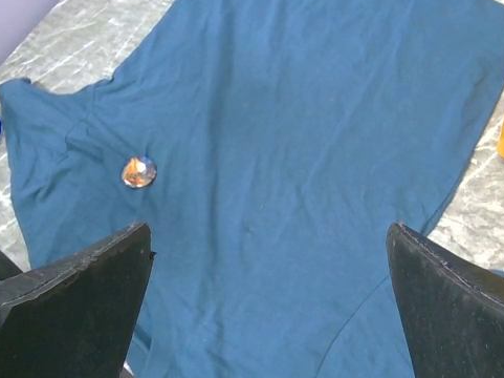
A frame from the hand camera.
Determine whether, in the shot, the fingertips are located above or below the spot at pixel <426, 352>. Above
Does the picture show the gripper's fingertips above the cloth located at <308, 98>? No
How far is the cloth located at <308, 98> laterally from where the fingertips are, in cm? 3.5 centimeters to the right
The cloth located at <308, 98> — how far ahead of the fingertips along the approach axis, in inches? About 12.8 inches
